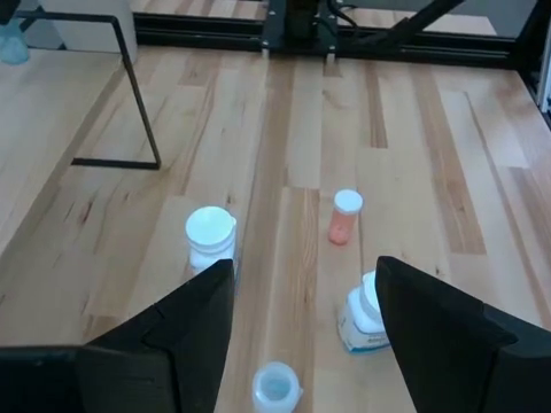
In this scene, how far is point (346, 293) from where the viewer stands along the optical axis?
357 mm

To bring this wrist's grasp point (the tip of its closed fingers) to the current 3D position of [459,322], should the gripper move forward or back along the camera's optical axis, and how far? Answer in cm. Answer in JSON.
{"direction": "back", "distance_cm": 4.2}

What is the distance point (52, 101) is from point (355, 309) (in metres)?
0.289

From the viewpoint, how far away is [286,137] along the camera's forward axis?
0.495 m

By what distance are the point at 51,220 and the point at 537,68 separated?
2.385 feet

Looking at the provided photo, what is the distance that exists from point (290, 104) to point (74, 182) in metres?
0.305

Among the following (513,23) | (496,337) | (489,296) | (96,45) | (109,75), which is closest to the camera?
(496,337)

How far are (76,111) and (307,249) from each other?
24.3cm

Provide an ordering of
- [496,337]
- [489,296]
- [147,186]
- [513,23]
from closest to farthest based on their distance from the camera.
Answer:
[496,337] → [489,296] → [147,186] → [513,23]

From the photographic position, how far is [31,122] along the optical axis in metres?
0.276

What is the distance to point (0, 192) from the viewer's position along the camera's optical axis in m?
0.233

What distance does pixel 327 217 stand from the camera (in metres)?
0.413

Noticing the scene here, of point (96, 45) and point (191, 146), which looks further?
point (96, 45)

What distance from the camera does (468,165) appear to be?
47.0 centimetres

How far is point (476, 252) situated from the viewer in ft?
1.278

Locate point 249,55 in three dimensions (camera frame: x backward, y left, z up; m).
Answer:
(-0.620, 0.043, 0.252)

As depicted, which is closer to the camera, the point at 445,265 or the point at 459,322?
the point at 459,322

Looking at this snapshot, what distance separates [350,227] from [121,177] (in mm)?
275

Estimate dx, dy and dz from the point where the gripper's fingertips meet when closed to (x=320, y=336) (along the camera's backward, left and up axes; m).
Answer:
(-0.220, -0.032, -0.095)

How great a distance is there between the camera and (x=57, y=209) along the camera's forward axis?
1.339 ft

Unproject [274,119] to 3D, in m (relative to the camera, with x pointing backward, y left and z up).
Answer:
(-0.517, 0.001, 0.120)

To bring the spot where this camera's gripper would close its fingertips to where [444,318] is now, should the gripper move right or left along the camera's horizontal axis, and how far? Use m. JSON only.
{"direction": "right", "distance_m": 0.024}

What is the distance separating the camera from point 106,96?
0.310 metres

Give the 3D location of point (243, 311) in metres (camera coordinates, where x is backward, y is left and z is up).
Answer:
(-0.341, 0.029, -0.097)

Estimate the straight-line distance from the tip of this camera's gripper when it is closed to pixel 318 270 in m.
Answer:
0.267

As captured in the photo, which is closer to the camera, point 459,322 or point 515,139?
point 459,322

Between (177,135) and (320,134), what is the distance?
19.0 centimetres
